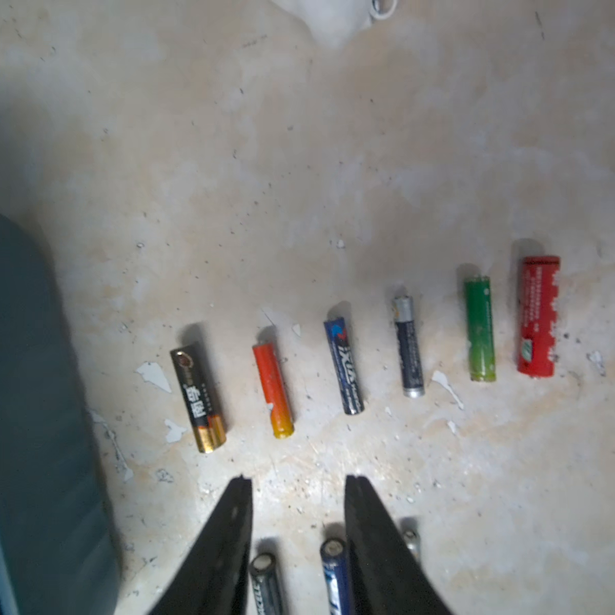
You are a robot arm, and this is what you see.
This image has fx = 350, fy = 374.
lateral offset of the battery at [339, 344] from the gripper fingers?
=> 0.020 meters right
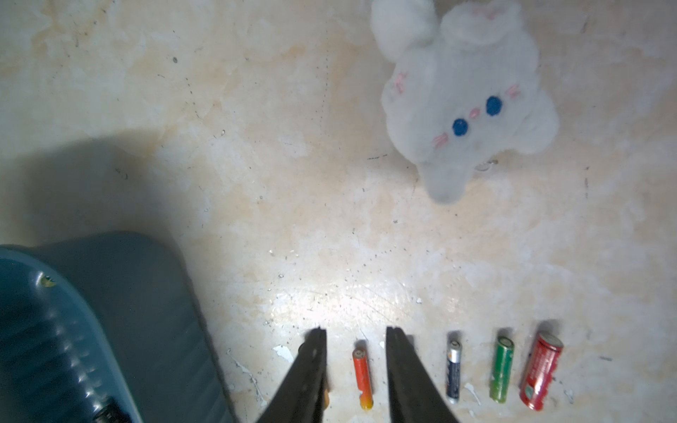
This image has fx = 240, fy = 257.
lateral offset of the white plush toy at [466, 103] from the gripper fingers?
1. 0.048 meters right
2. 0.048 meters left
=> 1
